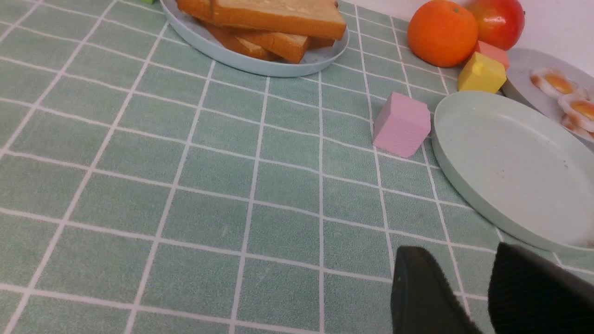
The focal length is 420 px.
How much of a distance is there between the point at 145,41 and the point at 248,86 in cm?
9.5

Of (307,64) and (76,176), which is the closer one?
(76,176)

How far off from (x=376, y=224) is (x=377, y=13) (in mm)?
363

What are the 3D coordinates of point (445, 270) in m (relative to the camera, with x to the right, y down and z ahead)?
(0.100, 0.067, 0.288)

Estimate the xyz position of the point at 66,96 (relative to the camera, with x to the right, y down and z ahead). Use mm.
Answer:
(-158, -51, 285)

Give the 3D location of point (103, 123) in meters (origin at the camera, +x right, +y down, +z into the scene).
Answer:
(-0.131, -0.033, 0.280)

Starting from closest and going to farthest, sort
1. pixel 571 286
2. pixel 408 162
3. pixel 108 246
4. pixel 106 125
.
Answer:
pixel 571 286, pixel 108 246, pixel 106 125, pixel 408 162

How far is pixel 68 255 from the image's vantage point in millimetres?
211

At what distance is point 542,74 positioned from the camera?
0.554 meters

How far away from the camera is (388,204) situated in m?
0.315

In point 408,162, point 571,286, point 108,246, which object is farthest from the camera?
point 408,162

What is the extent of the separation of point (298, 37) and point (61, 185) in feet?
0.728

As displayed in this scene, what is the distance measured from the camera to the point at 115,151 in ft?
0.873

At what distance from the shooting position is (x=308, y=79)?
399 millimetres

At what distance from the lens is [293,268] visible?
24.8cm

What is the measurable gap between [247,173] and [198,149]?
3.8 cm

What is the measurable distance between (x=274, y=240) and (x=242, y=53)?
0.619 ft

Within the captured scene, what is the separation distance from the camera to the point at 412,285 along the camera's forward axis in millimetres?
95

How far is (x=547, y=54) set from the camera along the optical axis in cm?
58.6

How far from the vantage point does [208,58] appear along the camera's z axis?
1.206 ft

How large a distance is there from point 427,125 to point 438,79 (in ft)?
0.558

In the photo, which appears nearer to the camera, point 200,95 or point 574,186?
point 200,95

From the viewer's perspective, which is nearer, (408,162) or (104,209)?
(104,209)
